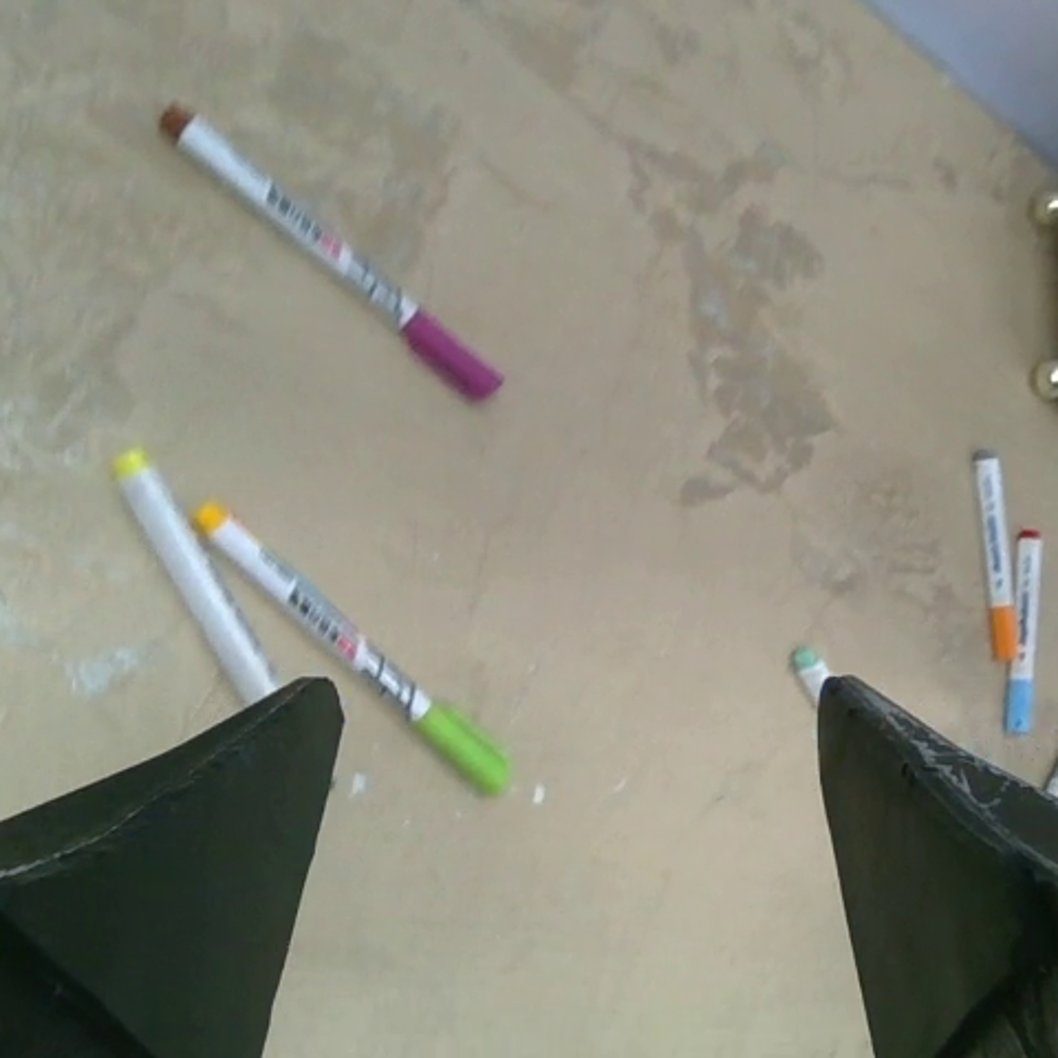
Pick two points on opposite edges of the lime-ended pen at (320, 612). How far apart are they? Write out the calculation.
Actual size ≈ 13.9 cm
Opposite edges: (204, 505), (505, 783)
Apparent size = √((505 - 204)² + (783 - 505)²) = 410 px
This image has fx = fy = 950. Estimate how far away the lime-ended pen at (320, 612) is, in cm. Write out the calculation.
Distance from the camera = focal length · actual size / apparent size = 950 · 13.9 / 410 = 32.2 cm
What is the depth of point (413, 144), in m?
0.36
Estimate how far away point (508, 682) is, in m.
0.36
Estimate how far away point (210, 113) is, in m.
0.32
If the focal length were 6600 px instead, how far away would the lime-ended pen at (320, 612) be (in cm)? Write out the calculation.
Distance from the camera = focal length · actual size / apparent size = 6600 · 13.9 / 410 = 223.8 cm
